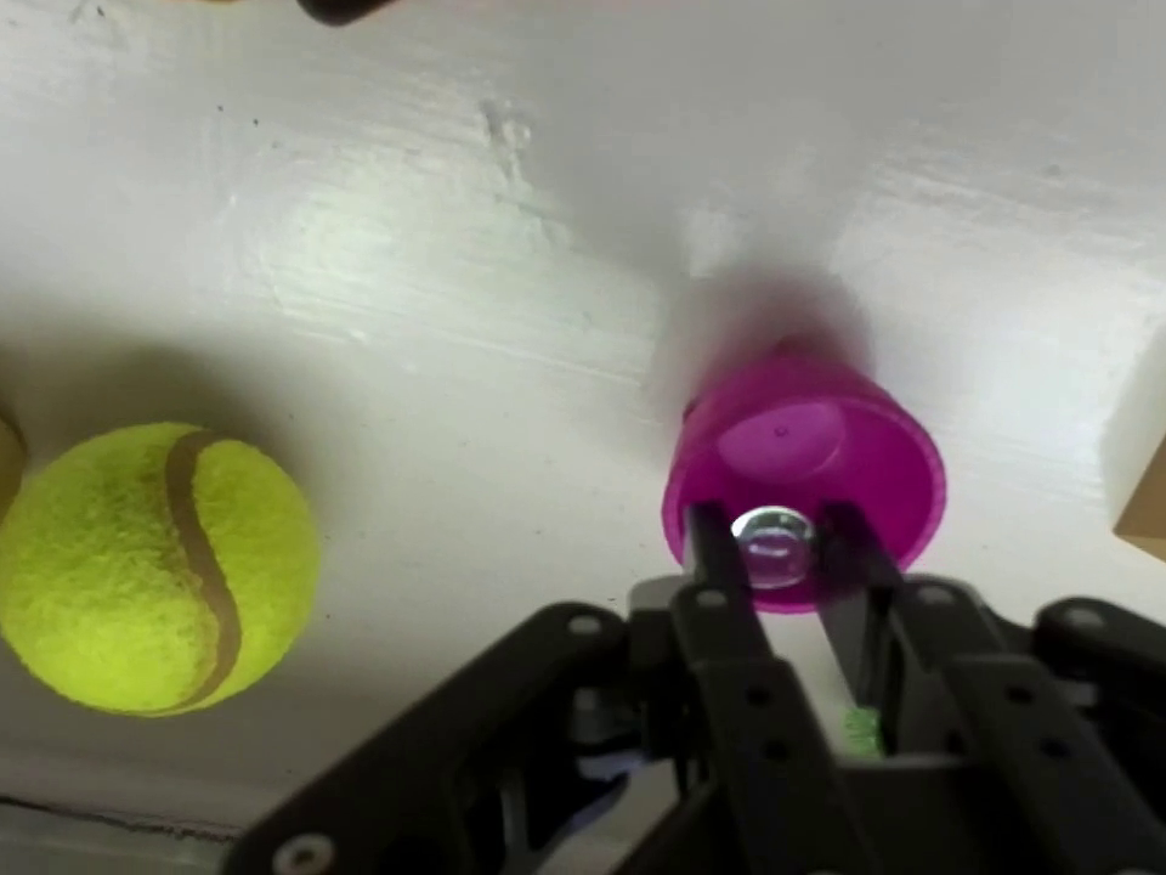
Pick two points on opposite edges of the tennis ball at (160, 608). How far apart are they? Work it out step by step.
Physical span ≈ 6.2 cm
Edges: (139, 426), (173, 716)
Apparent span = √((173 − 139)² + (716 − 426)²) = 292 px
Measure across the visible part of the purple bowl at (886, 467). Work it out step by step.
Physical span ≈ 5.3 cm
Edges: (674, 455), (940, 463)
Apparent span = √((940 − 674)² + (463 − 455)²) = 266 px
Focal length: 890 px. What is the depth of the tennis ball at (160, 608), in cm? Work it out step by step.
Distance from the camera = focal length × physical span / apparent span = 890 × 6.2 / 292 = 18.9 cm
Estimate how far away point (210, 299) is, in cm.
19.8
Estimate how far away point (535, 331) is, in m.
0.20
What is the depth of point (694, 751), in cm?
10.1
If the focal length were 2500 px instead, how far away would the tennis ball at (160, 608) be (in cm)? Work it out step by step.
Distance from the camera = focal length × physical span / apparent span = 2500 × 6.2 / 292 = 53.1 cm
